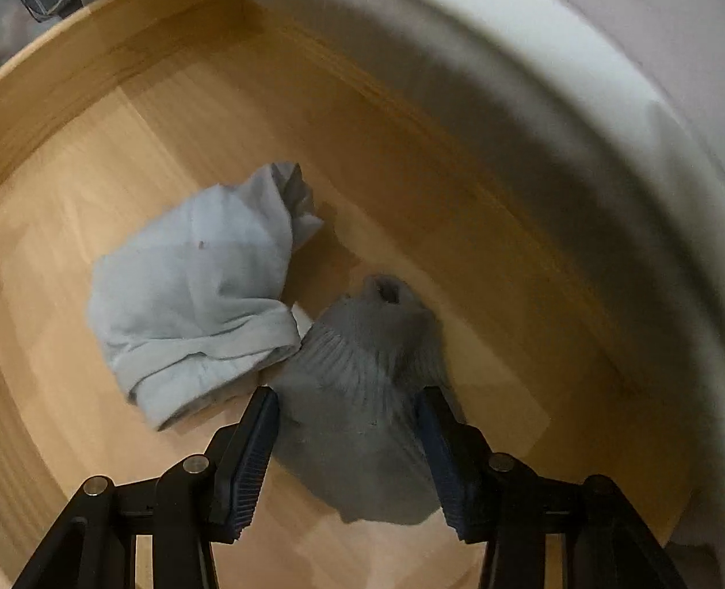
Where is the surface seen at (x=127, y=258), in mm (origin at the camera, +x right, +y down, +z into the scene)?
(-92, -15, 117)

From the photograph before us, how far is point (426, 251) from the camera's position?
19.1 centimetres

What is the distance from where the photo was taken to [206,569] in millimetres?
45

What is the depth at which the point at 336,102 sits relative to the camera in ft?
0.688

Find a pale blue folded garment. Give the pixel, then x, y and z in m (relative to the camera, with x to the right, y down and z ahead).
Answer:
(199, 294), at (-0.058, 0.000, 0.117)

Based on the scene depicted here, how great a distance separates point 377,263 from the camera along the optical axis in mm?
184

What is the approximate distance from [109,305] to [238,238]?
0.058m

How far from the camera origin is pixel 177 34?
16.6 cm

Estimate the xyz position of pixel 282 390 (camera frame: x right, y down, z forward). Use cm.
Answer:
(-2.9, 3.5, 12.3)

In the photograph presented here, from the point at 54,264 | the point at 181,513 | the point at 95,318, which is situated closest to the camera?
the point at 181,513

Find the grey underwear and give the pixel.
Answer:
[366, 398]

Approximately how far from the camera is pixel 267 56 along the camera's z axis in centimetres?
21.3

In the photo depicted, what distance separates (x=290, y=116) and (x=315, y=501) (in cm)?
21.8

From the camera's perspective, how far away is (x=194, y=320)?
4.64 inches

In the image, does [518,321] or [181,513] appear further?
[518,321]

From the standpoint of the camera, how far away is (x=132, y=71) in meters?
0.164

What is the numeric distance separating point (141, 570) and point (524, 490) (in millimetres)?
179

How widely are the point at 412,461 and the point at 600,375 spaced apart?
15.7 centimetres

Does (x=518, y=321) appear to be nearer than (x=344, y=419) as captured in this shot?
No
